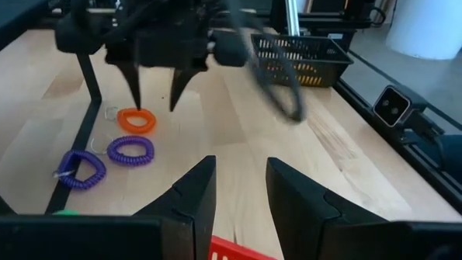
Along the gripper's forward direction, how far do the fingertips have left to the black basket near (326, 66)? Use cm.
31.0 centimetres

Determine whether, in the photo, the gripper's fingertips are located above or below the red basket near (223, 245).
above

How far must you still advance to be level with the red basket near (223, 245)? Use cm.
2.1 centimetres

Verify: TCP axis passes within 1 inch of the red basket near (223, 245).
no

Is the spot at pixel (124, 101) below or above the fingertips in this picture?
above

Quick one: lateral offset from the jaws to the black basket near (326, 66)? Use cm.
16.5 centimetres right

